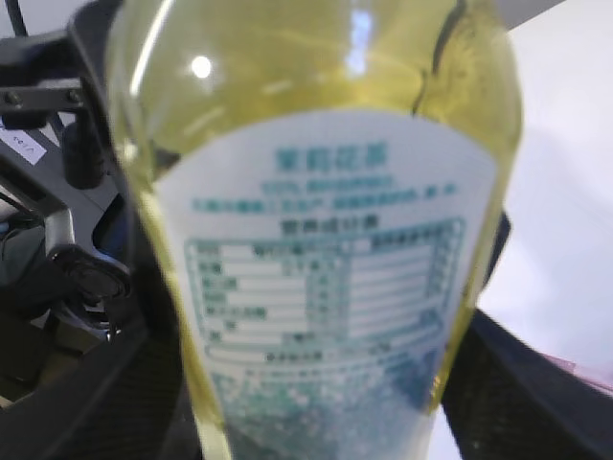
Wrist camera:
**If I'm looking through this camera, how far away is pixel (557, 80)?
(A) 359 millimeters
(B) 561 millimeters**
(B)

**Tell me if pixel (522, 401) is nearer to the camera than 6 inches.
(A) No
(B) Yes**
(B)

